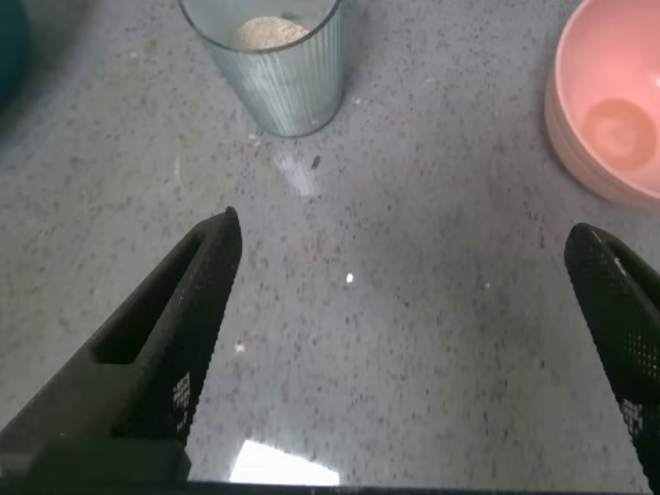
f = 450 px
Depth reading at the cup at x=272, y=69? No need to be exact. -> Approximately 234 mm
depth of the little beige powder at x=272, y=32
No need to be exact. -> Approximately 299 mm
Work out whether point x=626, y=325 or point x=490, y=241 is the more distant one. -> Point x=490, y=241
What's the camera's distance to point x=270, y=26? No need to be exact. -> Approximately 299 mm
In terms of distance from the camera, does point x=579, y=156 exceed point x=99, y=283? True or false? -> False
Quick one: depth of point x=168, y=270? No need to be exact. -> Approximately 96 mm
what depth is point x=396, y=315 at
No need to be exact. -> Approximately 290 mm
